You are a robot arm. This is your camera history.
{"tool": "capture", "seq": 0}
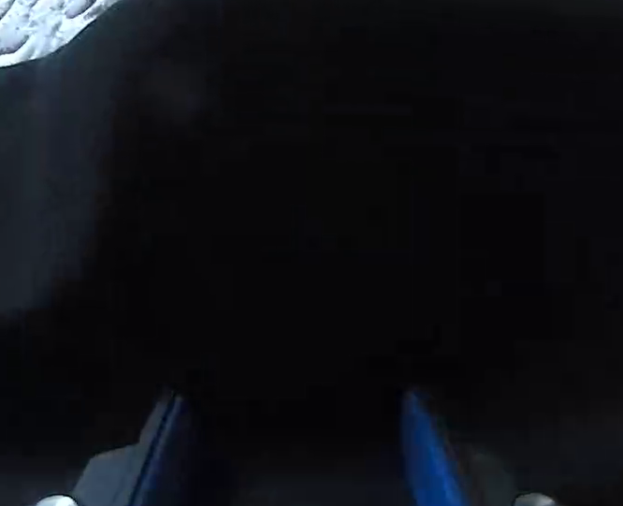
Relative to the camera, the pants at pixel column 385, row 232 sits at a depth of 10.7cm.
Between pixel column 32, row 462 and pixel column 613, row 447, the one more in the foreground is pixel column 613, row 447.
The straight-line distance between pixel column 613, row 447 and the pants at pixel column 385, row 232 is 6.1cm.
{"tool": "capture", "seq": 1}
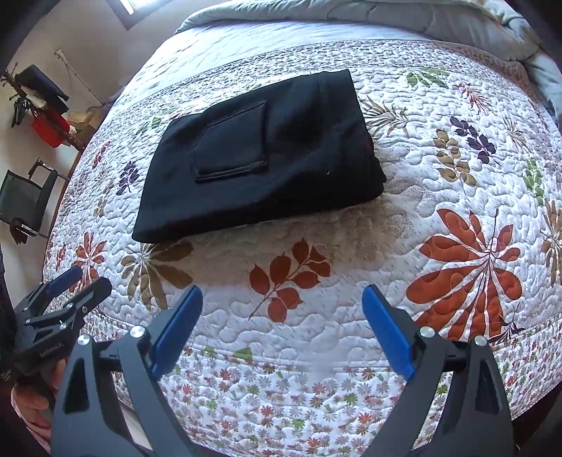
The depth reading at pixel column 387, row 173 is 21.4cm.
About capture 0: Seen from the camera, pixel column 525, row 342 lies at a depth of 10.4cm.
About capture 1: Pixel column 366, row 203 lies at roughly 21.2cm from the camera.
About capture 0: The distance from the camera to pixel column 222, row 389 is 11.3cm.
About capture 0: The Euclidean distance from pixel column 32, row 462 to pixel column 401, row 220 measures 10.0cm.
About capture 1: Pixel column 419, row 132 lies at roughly 22.4cm from the camera.
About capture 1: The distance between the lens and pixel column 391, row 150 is 22.4cm.
